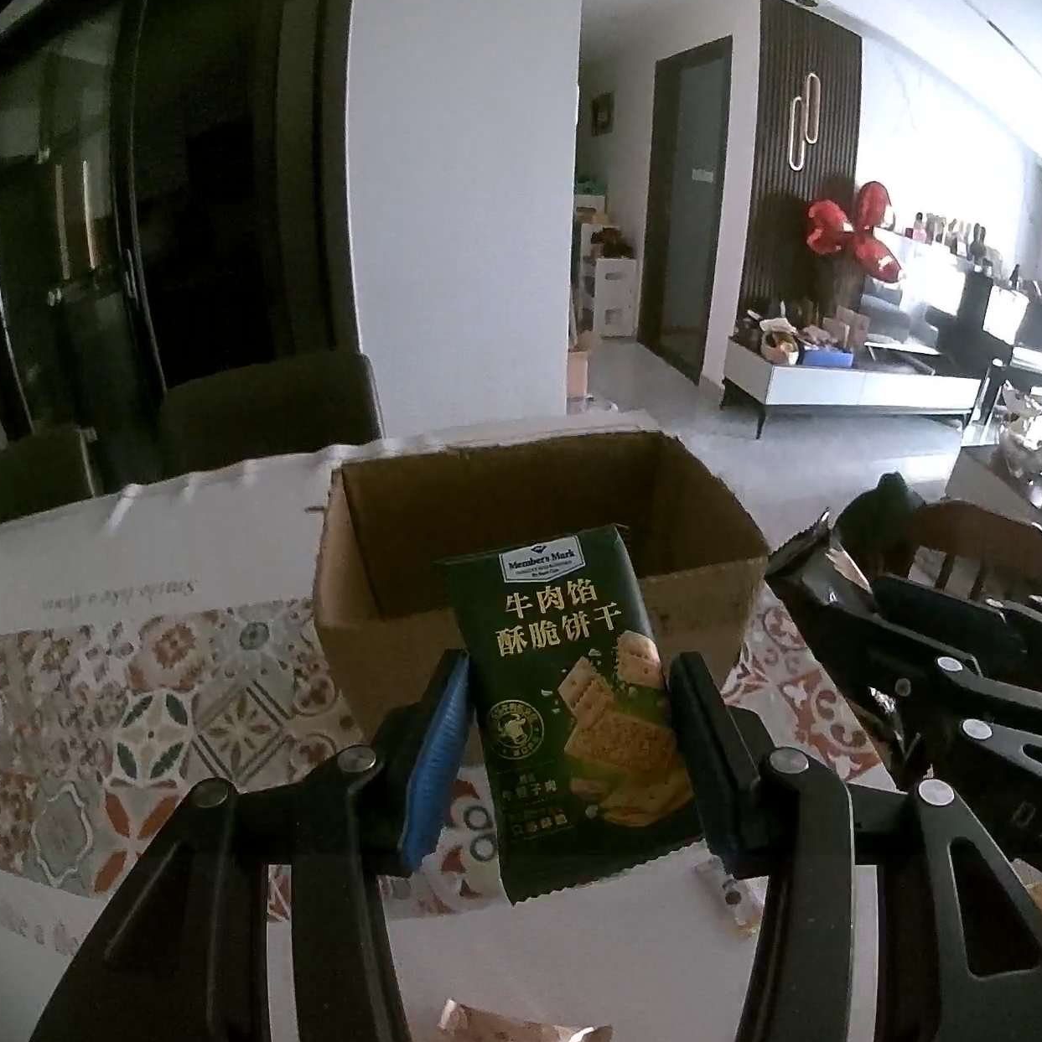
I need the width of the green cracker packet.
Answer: It's about 0.043 metres across.
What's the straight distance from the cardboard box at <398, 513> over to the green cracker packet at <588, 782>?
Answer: approx 0.275 metres
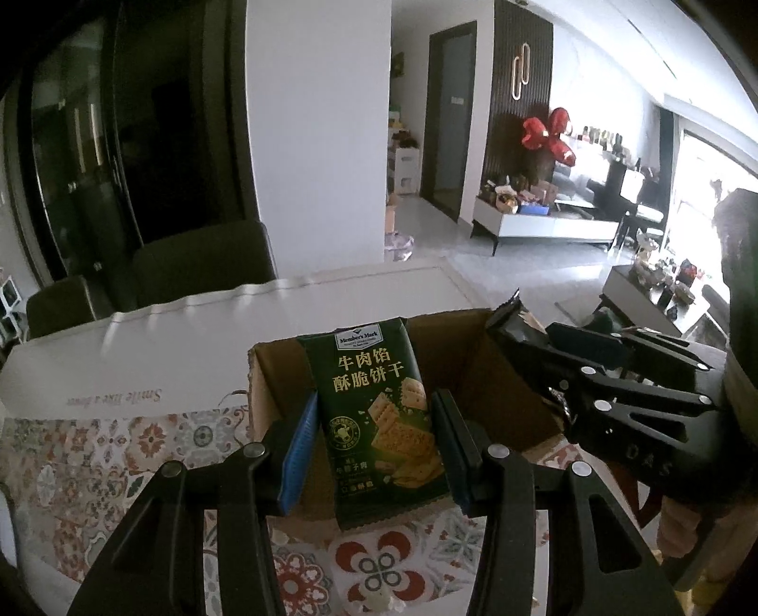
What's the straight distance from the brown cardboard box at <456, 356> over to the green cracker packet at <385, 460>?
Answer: approx 0.218 metres
